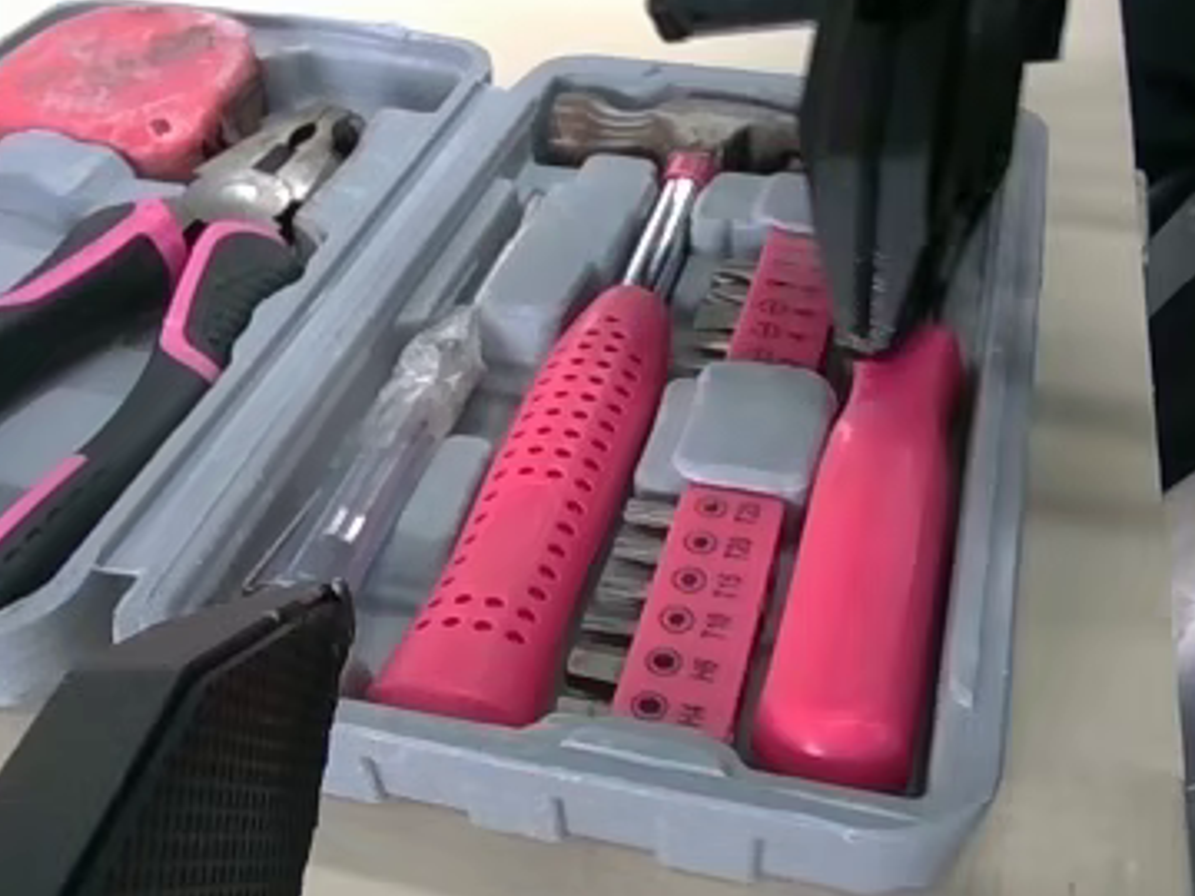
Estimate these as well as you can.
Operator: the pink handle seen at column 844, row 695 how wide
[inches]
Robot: 0.8 inches.
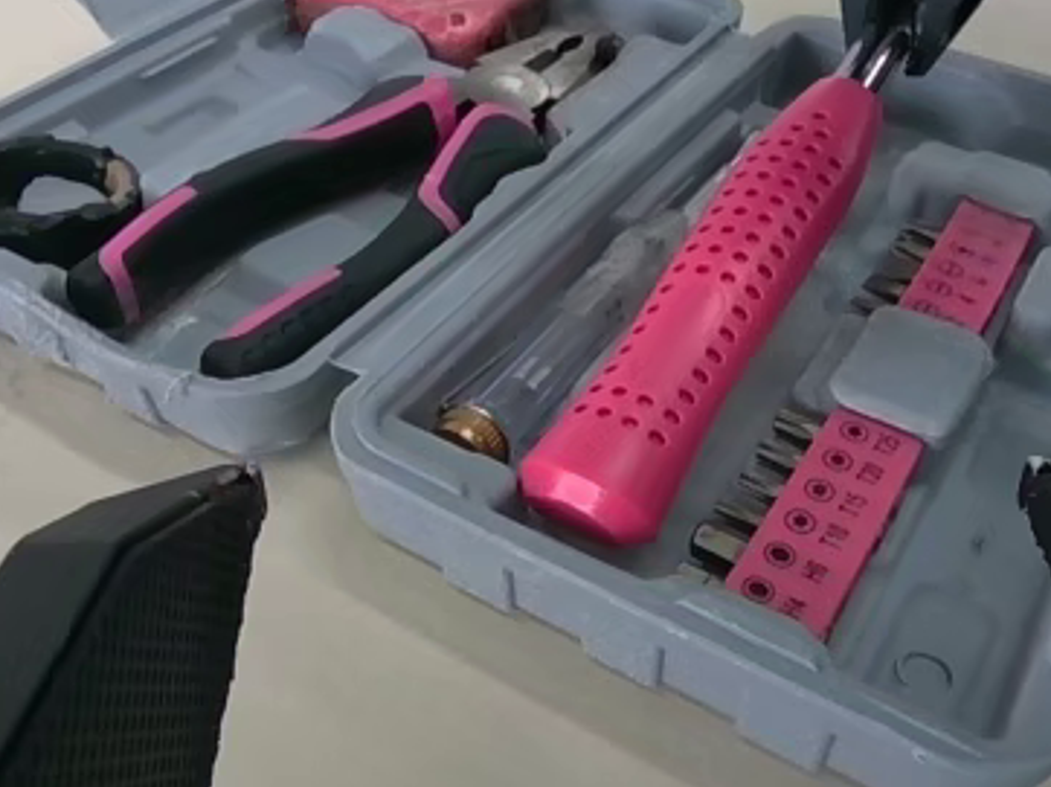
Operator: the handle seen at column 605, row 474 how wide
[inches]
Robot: 0.8 inches.
